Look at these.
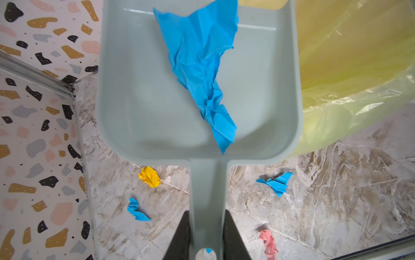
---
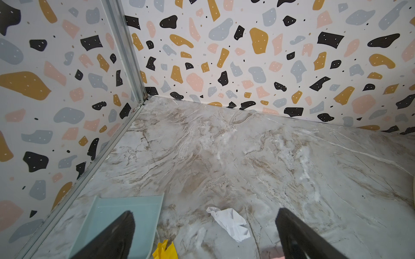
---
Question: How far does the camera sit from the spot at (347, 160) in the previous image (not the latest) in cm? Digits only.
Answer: 34.1

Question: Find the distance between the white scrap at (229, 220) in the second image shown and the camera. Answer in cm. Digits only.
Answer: 25.3

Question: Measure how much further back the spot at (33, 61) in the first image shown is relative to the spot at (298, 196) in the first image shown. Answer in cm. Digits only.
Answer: 9.8

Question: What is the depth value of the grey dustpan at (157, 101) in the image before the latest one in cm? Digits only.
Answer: 9.9

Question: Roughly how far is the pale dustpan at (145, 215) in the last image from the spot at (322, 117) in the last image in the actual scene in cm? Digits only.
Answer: 56.8

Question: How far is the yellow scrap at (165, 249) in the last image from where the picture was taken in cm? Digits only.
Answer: 22.3

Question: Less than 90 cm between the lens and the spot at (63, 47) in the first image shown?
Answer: yes

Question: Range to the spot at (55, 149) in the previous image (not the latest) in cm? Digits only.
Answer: 46.9

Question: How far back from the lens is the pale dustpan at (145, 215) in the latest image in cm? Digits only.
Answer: 26.6

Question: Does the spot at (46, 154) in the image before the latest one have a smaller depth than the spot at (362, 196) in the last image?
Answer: no

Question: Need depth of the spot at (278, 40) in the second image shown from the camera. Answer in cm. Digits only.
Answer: 36.0

